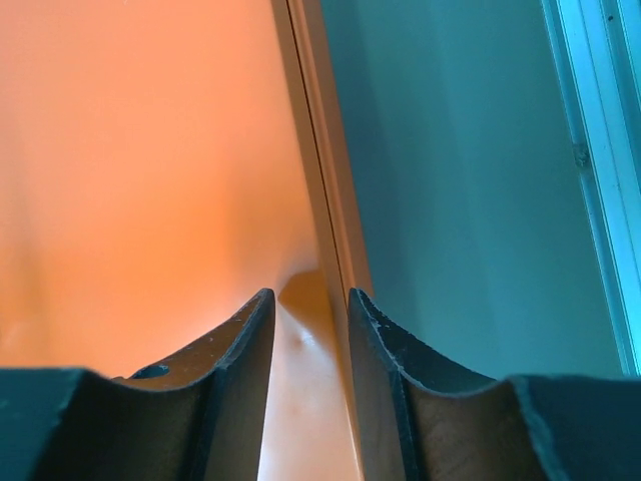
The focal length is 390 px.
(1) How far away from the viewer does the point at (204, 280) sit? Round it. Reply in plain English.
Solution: Close to 16 centimeters.
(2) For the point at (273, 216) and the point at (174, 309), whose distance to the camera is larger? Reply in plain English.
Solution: The point at (174, 309).
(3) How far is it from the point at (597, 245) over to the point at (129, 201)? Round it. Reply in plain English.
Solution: About 22 centimeters apart.
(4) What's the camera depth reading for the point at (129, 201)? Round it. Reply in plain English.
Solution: Its depth is about 17 centimeters.
